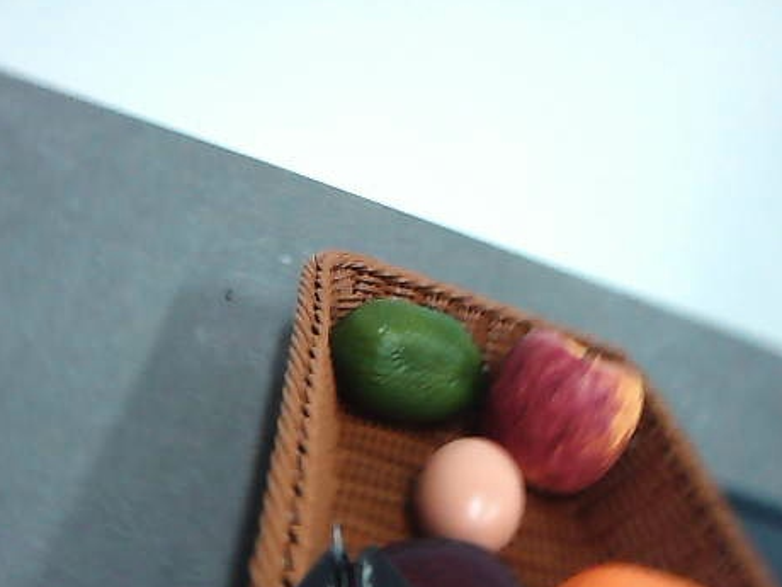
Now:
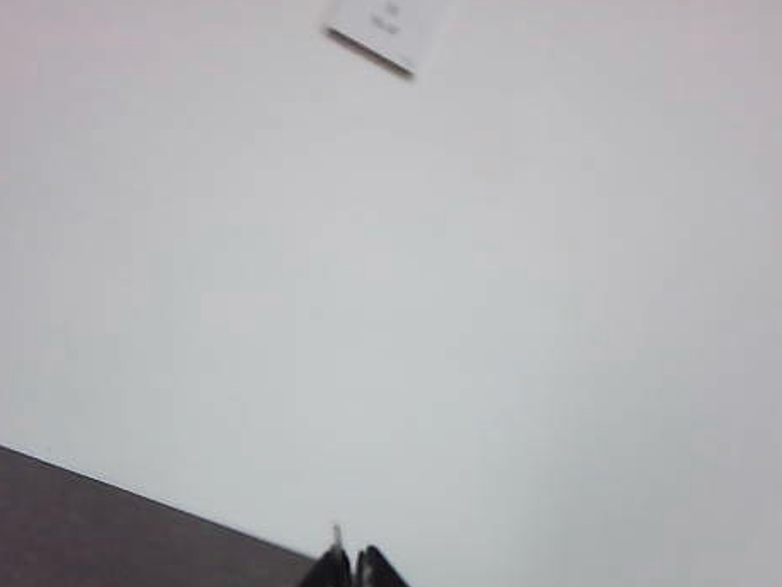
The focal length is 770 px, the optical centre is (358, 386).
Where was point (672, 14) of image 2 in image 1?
out of view
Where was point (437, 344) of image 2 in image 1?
out of view
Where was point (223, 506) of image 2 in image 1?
[389, 183]
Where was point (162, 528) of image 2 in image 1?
[328, 201]
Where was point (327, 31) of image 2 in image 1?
out of view
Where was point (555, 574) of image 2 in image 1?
[769, 249]
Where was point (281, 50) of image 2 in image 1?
out of view
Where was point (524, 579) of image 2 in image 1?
[731, 257]
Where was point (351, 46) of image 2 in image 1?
out of view
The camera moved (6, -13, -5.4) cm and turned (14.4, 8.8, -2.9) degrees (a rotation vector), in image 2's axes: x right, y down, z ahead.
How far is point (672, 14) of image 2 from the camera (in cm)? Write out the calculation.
Same point in image 1: out of view, so can't triangulate
Depth ≈ 73.1 cm
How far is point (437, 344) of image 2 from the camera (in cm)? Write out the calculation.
Same point in image 1: out of view, so can't triangulate
Depth ≈ 78.4 cm
